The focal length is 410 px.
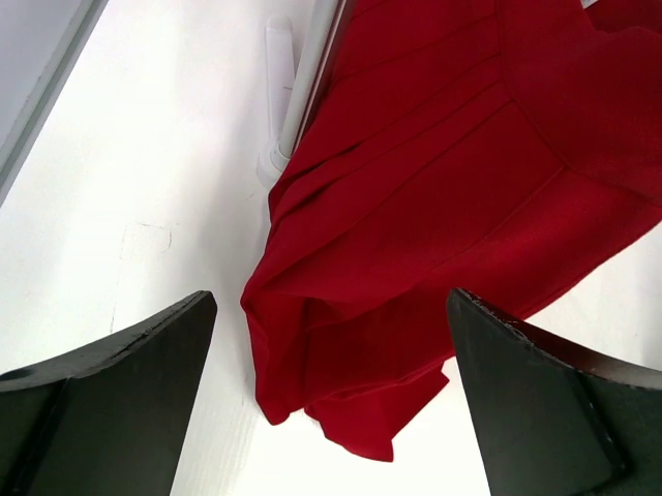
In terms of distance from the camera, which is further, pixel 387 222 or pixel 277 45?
pixel 277 45

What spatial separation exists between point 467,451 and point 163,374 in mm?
356

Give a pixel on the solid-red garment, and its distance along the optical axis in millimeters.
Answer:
(434,187), 175 millimeters

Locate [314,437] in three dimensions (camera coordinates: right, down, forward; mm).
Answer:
(-17, 164, 354)

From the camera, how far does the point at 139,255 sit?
14.53 inches

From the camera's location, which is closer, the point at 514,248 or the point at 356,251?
the point at 514,248

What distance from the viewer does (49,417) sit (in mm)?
64

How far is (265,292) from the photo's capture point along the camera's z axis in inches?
10.54

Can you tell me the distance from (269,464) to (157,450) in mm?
270

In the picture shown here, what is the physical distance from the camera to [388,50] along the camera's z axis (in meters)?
0.27

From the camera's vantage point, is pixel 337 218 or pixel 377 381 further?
pixel 377 381

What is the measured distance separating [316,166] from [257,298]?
10.5 centimetres

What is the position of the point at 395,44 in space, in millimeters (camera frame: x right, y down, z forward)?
(41, -137, 267)

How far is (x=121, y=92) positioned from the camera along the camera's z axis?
1.363 feet

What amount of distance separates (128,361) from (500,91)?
16.2 cm

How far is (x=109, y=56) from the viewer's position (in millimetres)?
425

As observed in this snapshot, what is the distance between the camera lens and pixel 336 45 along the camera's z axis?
260mm

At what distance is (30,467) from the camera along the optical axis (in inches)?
2.49
